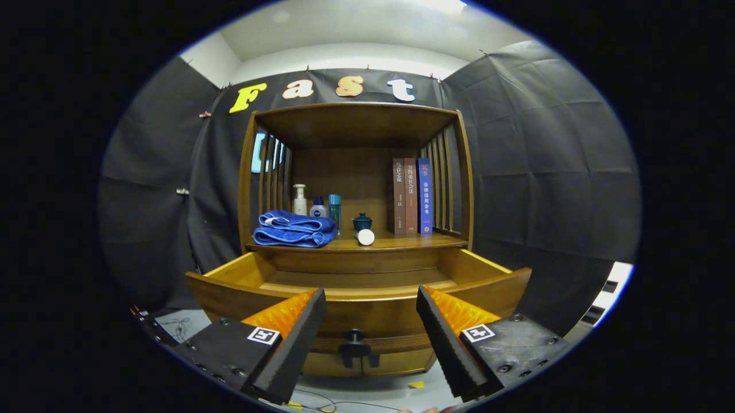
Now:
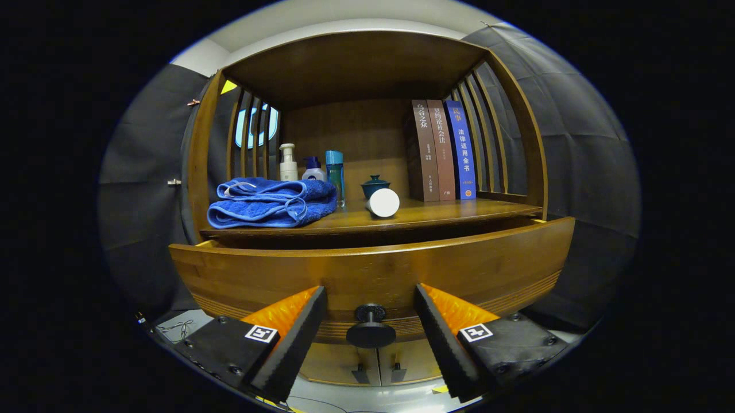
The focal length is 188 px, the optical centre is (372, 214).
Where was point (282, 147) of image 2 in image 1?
[296, 186]
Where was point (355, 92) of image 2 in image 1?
[352, 143]
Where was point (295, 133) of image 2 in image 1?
[303, 170]
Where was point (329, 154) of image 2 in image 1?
[332, 196]
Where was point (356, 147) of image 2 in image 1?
[350, 188]
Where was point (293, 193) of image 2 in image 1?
[313, 227]
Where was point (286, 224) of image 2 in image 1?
[310, 245]
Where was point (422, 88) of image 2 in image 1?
[404, 141]
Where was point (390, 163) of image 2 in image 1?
[374, 202]
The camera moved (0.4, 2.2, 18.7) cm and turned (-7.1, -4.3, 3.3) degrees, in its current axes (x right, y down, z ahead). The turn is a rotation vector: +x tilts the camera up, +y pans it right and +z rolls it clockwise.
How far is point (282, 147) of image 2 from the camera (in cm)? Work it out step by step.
In image 1: (296, 186)
Lens distortion: too large to triangulate
Depth by eye ≈ 38.4 cm
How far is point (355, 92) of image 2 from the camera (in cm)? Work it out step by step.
In image 1: (352, 143)
Lens distortion: too large to triangulate
Depth by eye ≈ 43.7 cm
